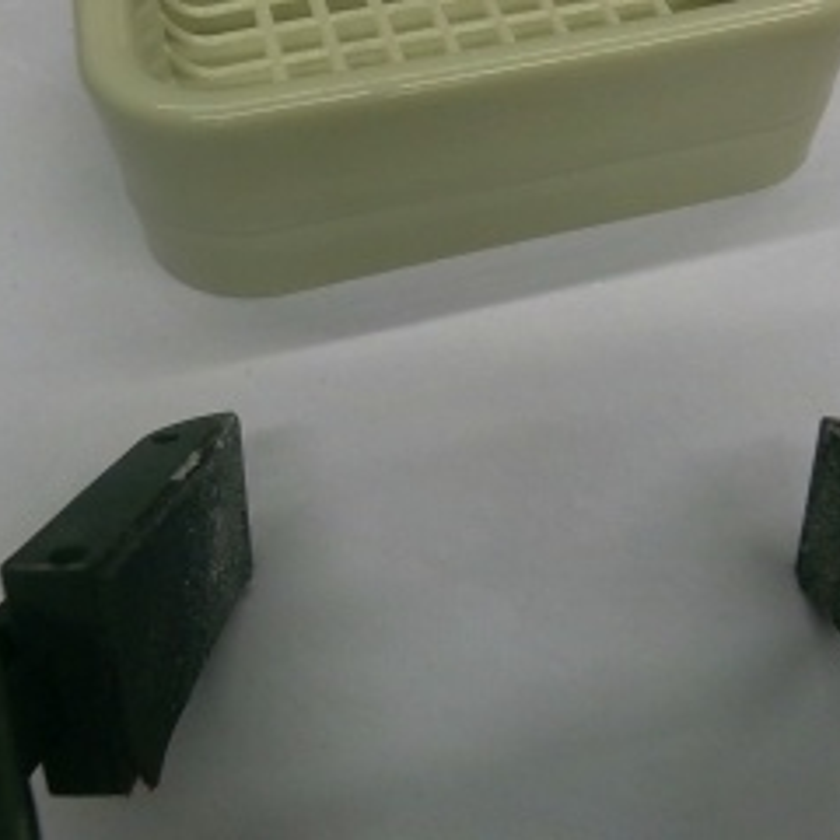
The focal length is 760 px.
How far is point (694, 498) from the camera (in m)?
0.107
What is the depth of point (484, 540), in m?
0.104
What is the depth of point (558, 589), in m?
0.100
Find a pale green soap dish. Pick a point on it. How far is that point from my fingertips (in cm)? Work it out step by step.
Where the fingertips would meet: pixel (520, 463), depth ≈ 11.2 cm
Pale green soap dish: pixel (355, 138), depth ≈ 10.4 cm
Ahead = object depth - fingertip depth = 10.4 - 11.2 = -0.8 cm
Right of the fingertips ≈ -2.3 cm
Down from the fingertips ≈ -4.5 cm
Distance = √(ahead² + right² + down²) = √((-0.8)² + (-2.3)² + (-4.5)²) = 5.1 cm
